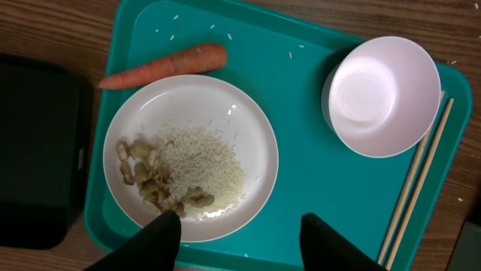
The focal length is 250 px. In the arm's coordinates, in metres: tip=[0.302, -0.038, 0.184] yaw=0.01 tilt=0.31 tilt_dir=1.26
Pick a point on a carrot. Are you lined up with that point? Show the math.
Carrot: pixel (203, 59)
Going straight down, the gripper lands at: (223, 140)
Offset right in the image ≈ -0.021 m
Offset up in the image ≈ 0.084 m
Image right, in the arm's axes = (cos(yaw), sin(yaw)) = (cos(0.01), sin(0.01)) = (1.000, 0.010)
Image up, in the arm's axes = (-sin(yaw), cos(yaw)) = (-0.010, 1.000)
Move = offset right × image right + offset up × image up = -0.021 × (1.000, 0.010) + 0.084 × (-0.010, 1.000) = (-0.022, 0.084) m
New position = tip + move = (0.302, -0.038) + (-0.022, 0.084) = (0.280, 0.046) m
Length of the move = √((-0.022)² + 0.084²) = 0.087 m
Lined up (within 0.02 m)? 0.087 ≥ 0.02, so no
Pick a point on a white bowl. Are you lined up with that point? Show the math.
White bowl: pixel (381, 95)
Going straight down, the gripper lands at: (223, 140)
Offset right in the image ≈ 0.185 m
Offset up in the image ≈ 0.052 m
Image right, in the arm's axes = (cos(yaw), sin(yaw)) = (cos(0.01), sin(0.01)) = (1.000, 0.010)
Image up, in the arm's axes = (-sin(yaw), cos(yaw)) = (-0.010, 1.000)
Move = offset right × image right + offset up × image up = 0.185 × (1.000, 0.010) + 0.052 × (-0.010, 1.000) = (0.184, 0.054) m
New position = tip + move = (0.302, -0.038) + (0.184, 0.054) = (0.486, 0.016) m
Length of the move = √(0.184² + 0.054²) = 0.192 m
Lined up (within 0.02 m)? 0.192 ≥ 0.02, so no
